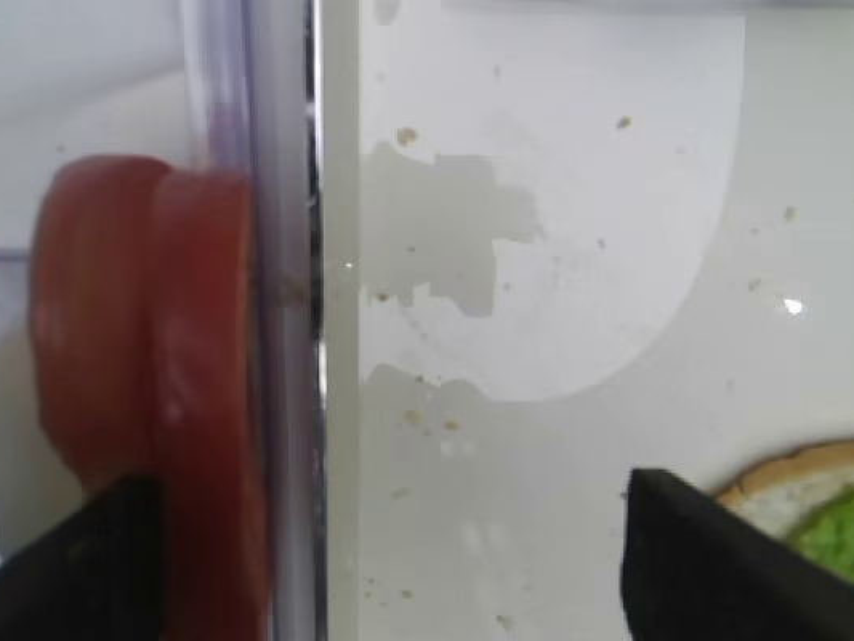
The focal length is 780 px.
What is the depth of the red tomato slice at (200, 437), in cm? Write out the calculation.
Physical span ≈ 1.3 cm
Edge pixels: (155, 439), (250, 435)
Span in the image = √((250 - 155)² + (439 - 435)²) = 95 px
Distance = focal length · physical span / span in the image = 780 · 1.3 / 95 = 10.7 cm
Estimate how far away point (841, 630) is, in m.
0.073
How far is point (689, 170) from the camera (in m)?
0.166
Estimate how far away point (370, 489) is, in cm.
18.8
